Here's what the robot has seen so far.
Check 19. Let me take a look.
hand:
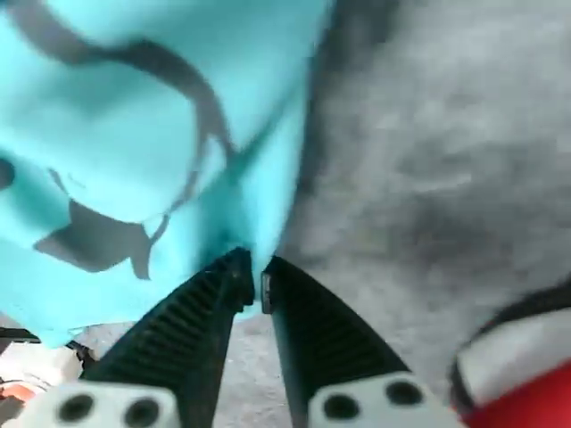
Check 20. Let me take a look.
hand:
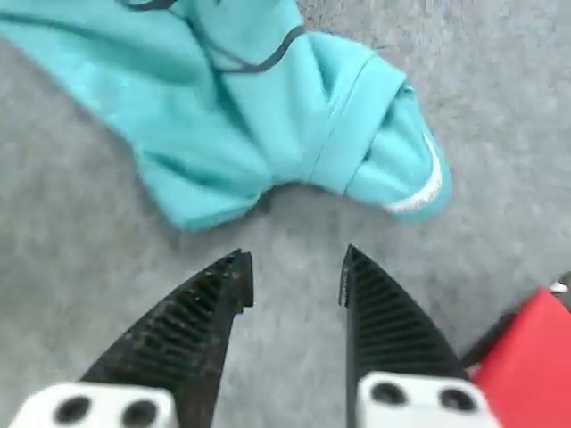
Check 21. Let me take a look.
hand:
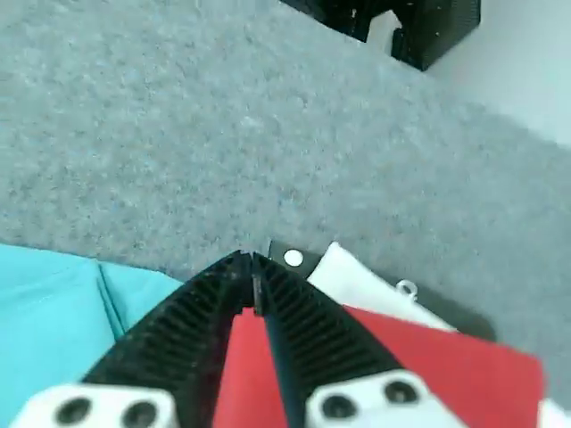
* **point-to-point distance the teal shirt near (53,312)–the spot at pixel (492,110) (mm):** 352
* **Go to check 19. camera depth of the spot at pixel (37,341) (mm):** 232
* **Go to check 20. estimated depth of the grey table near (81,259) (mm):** 215
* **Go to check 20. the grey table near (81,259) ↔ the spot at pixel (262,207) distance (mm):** 100
